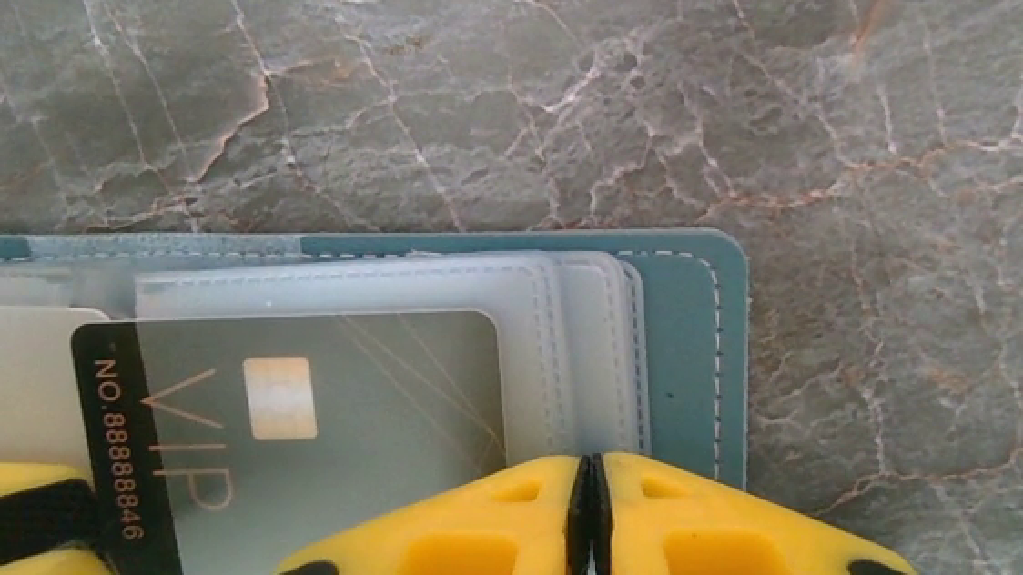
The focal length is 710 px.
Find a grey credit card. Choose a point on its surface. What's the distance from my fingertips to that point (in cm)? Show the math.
Where the fingertips would meet: at (592, 483), depth ≈ 9.3 cm
Grey credit card: at (248, 439), depth ≈ 9.1 cm
Forward = object depth − fingertip depth = 9.1 − 9.3 = -0.2 cm
Right of the fingertips ≈ -4.4 cm
Down from the fingertips ≈ -0.7 cm
Distance = √(forward² + right² + down²) = √((-0.2)² + (-4.4)² + (-0.7)²) = 4.5 cm
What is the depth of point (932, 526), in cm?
9.2
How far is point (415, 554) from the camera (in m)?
0.067
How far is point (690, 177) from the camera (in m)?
0.089
